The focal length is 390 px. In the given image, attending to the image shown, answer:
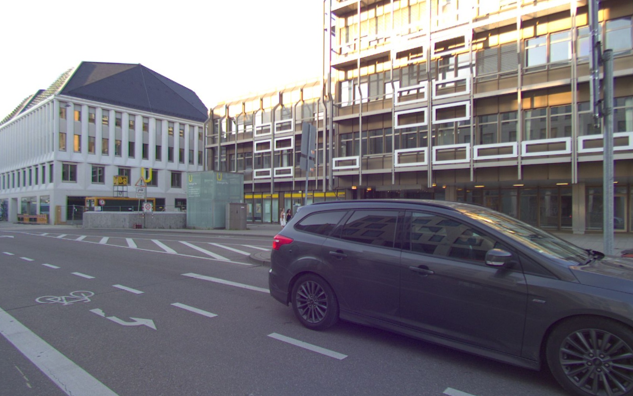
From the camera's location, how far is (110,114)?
1743 inches

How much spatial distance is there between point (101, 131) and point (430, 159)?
121 feet

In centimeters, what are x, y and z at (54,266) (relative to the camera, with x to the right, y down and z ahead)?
(-621, 158, 904)

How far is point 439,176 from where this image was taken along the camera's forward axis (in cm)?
2587

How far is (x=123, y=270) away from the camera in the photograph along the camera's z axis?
8.54m

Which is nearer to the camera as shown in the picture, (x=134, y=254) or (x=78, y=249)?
(x=134, y=254)

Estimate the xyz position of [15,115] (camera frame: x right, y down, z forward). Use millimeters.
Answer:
(-42488, -11321, 53773)

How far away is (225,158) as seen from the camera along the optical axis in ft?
148

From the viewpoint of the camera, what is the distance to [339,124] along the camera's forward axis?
30.4 m

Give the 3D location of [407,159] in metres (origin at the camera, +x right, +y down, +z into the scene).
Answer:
(6.20, -2.50, 27.12)

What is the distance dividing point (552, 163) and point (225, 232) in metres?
19.1

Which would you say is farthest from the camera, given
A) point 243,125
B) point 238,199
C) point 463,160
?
point 243,125

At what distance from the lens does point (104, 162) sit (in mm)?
43582

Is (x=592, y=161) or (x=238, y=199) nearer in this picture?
(x=592, y=161)

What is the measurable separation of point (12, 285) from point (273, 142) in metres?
30.1

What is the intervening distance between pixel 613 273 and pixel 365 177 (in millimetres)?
25976

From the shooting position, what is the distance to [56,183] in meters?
39.8

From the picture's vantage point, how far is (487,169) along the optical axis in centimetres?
2427

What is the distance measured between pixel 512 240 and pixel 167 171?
50.7m

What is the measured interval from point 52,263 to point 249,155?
32.0 m

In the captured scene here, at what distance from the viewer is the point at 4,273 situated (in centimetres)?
814

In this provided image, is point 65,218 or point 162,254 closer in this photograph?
point 162,254

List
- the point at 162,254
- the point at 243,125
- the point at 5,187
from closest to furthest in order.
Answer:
the point at 162,254, the point at 243,125, the point at 5,187
